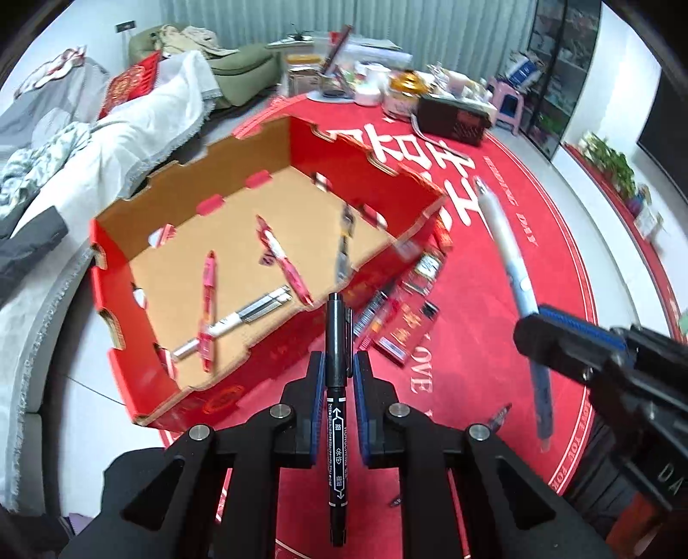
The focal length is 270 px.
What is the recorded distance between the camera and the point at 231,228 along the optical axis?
0.29 m

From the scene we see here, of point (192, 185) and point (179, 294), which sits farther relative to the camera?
point (192, 185)

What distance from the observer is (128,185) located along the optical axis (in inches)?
28.44

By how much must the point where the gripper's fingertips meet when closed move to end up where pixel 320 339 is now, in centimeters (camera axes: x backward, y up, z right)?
(-10.0, -0.6, -1.5)

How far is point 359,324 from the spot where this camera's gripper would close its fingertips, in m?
0.10

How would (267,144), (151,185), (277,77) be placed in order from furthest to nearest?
(277,77) > (267,144) > (151,185)

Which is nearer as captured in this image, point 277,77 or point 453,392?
point 453,392

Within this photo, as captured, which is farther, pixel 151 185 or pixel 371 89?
pixel 371 89

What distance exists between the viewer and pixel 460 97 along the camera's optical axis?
15.80 inches

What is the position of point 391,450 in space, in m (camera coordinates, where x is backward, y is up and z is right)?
(-0.065, -0.045, 0.015)

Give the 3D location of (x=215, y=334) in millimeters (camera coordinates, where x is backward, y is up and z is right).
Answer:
(-217, -37, -110)

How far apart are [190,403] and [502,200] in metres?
0.49

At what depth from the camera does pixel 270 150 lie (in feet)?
1.06

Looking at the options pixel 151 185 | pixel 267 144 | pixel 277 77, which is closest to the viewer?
pixel 151 185

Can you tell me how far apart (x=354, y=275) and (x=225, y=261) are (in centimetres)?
16.9

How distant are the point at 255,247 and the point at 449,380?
0.24 metres

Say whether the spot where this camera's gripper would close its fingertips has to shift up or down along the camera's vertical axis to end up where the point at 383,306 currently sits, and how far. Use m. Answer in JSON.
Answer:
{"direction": "up", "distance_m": 0.022}

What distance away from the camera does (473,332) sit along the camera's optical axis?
23.9 cm

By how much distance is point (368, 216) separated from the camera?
0.31 meters

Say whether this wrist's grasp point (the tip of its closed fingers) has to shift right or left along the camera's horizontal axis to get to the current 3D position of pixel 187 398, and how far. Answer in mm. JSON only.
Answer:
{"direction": "left", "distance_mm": 82}

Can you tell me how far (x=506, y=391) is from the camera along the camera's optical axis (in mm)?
206

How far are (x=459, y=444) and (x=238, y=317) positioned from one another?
20.7 centimetres

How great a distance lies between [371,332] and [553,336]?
0.17m

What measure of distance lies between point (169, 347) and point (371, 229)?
0.25m

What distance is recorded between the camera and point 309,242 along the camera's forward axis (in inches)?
11.21

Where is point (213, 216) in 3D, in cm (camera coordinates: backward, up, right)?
(-30.7, 10.0, -16.2)

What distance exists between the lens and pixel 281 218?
30.5cm
